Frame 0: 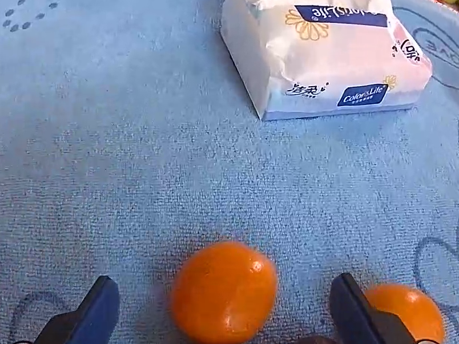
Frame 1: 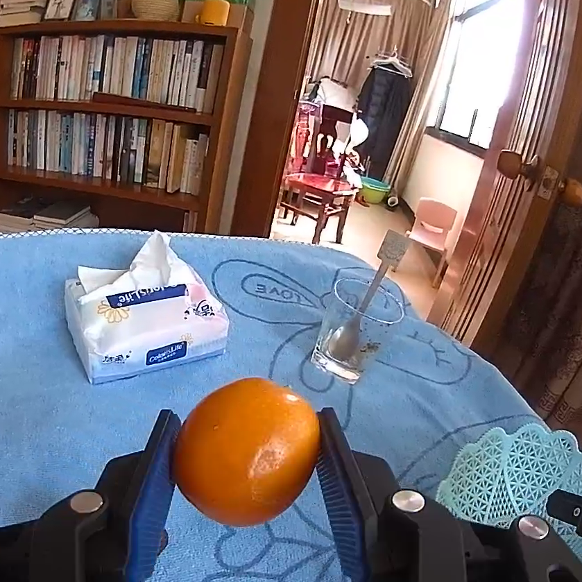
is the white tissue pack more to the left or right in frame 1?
left

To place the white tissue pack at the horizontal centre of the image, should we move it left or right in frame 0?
left

